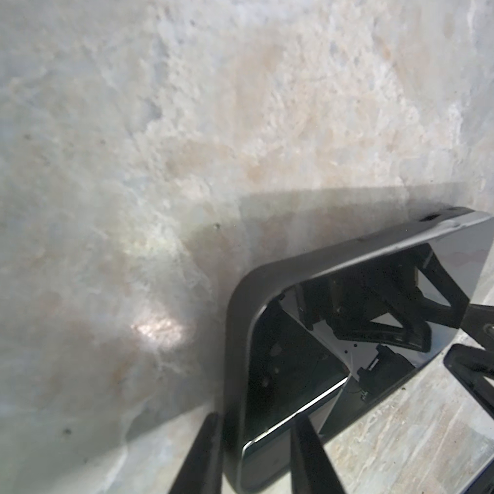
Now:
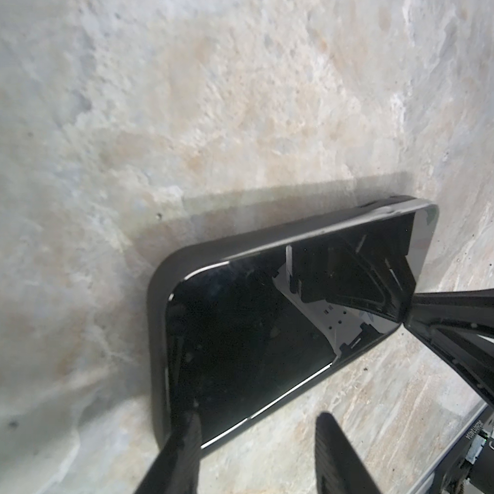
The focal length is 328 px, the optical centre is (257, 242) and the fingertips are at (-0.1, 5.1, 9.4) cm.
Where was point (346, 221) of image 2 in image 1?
[417, 236]
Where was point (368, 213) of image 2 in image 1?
[435, 227]
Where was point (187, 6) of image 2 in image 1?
[259, 13]
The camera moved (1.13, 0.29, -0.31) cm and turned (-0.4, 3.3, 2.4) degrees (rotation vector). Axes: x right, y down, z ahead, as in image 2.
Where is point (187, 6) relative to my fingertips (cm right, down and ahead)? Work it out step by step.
In image 1: (259, 13)
Lens distortion: small
Corrected for the turn = (259, 13) rotated by (0.4, -3.3, -2.4) degrees = (230, 10)
Shift in x = 230 − 187 = 43 px
Pixels from centre = 230 − 257 = -27 px
Depth = (focal length × move right − pixels from centre × move ahead) ÷ shift = (328 × 1.13 − (-27) × (-0.31)) ÷ 43 = (370.64 − 8.37) ÷ 43 = 362.27 ÷ 43 = 8.4 cm
Right of the camera ≈ -1.8 cm
Down from the camera ≈ -5.7 cm
Offset = (right, down, depth) − fingertips = (-1.8, -5.7, 8.4) − (-0.1, 5.1, 9.4) = (-1.7, -10.8, -1.0) cm
Would the fingertips close on that exact spot? no
